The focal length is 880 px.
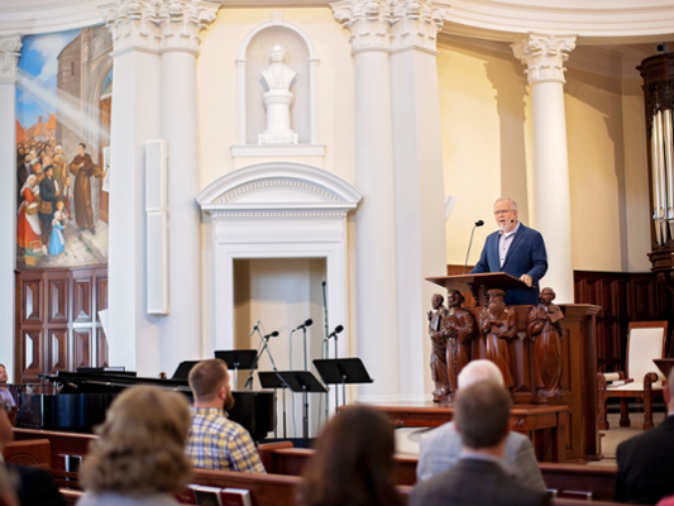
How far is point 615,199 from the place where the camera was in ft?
45.7

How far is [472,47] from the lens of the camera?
1257 centimetres

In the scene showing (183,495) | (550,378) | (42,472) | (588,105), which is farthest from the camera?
(588,105)

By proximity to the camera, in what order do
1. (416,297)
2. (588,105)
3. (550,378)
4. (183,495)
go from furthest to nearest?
1. (588,105)
2. (416,297)
3. (550,378)
4. (183,495)

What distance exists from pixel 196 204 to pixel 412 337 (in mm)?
3036

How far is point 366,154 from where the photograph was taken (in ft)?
35.1

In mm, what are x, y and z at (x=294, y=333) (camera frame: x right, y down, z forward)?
(-542, 1013, 11144)

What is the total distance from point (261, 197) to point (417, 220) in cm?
190

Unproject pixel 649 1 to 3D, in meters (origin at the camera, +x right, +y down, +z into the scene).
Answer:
(4.23, -3.40, 11.88)

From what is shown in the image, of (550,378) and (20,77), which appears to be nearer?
(550,378)

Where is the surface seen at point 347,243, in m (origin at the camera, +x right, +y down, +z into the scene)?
(0.12, -0.12, 10.77)

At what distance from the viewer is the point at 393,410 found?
21.3 feet

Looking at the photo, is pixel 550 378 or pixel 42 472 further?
pixel 550 378

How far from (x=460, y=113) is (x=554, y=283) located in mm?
2774

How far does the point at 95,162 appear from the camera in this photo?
38.8 feet

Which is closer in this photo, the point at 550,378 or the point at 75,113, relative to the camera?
the point at 550,378

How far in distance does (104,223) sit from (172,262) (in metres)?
1.82

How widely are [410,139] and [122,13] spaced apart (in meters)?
3.82

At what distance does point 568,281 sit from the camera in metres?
11.6

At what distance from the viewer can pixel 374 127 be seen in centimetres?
1070

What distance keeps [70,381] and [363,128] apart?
4859 millimetres

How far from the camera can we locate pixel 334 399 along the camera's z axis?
10573mm

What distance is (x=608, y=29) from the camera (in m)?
12.0
